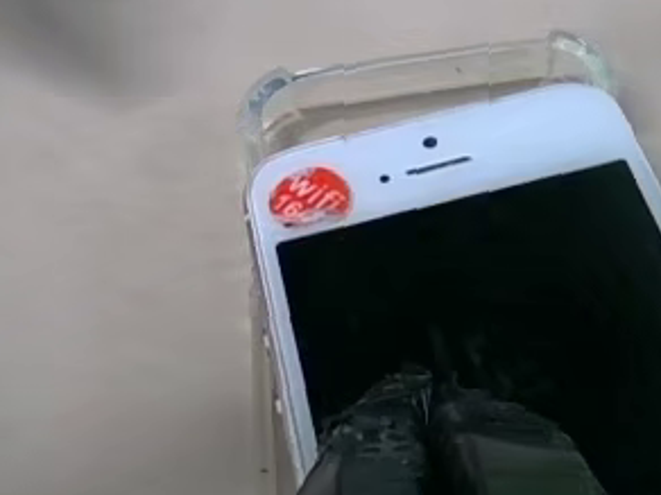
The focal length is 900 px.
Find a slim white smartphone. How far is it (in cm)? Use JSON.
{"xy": [492, 245], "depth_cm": 12.6}
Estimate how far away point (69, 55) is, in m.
0.16
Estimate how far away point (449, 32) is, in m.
0.15
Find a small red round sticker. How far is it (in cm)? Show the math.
Position in the image: (306, 195)
Edges: (271, 202), (349, 187)
Apparent size = sqrt((349 - 271)**2 + (202 - 187)**2) = 79 px
Physical size ~ 1.2 cm
Depth = focal length * physical size / apparent size = 900 * 1.2 / 79 = 13.7 cm
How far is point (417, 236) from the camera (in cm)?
12.8
